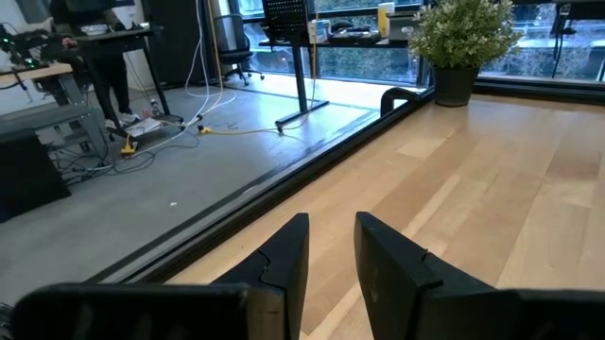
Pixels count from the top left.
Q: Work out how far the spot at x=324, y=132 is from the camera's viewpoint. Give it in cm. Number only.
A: 264
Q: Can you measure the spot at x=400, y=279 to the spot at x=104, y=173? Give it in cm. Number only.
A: 276
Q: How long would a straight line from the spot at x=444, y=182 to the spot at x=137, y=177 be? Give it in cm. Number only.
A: 232
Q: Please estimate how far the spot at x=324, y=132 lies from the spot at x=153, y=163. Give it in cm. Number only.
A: 141
